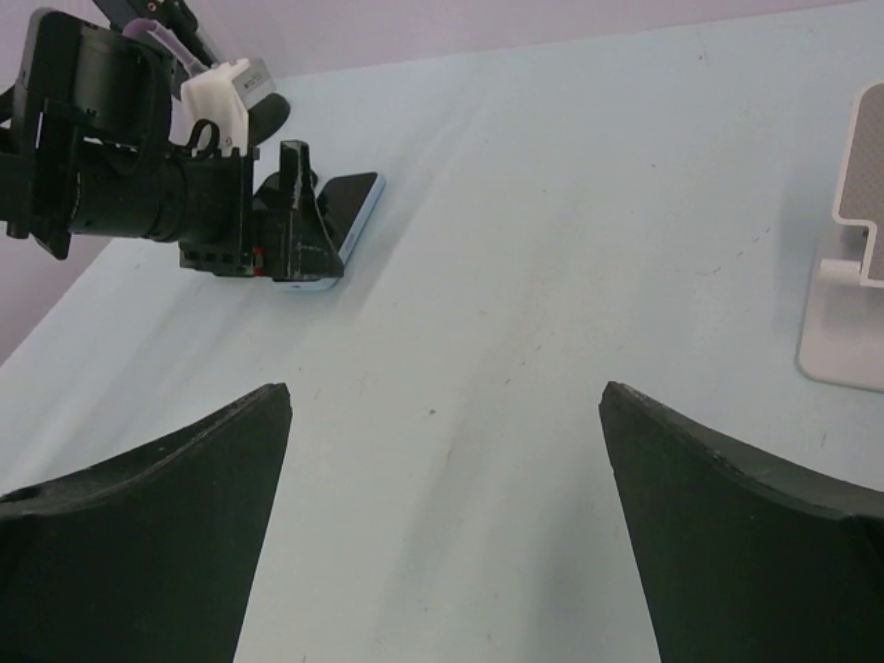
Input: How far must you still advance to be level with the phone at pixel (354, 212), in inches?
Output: The phone at pixel (354, 212) lies ahead of the gripper tips, along the gripper axis, by 13.6 inches.
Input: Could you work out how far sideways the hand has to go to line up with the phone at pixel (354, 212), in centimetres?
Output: Relative to the jaws, the side-to-side position of the phone at pixel (354, 212) is 9.1 centimetres left.
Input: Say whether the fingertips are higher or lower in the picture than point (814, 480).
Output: The fingertips are higher in the picture.
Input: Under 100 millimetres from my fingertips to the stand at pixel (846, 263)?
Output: no
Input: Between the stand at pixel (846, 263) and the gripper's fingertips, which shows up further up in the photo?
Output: The stand at pixel (846, 263) is further up in the photo.
